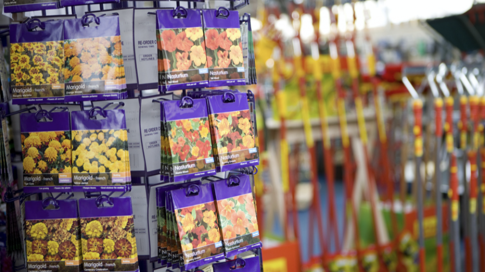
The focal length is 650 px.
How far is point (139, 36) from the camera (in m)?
1.212
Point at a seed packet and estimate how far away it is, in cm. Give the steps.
Position in the image: (93, 59)
Edge pixels: (90, 13), (96, 99)
Apparent size = √((96 − 90)² + (99 − 13)²) = 86 px
Physical size ≈ 15.5 cm
Depth = focal length × physical size / apparent size = 650 × 15.5 / 86 = 117.2 cm
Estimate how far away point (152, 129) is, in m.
1.229
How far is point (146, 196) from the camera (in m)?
1.235
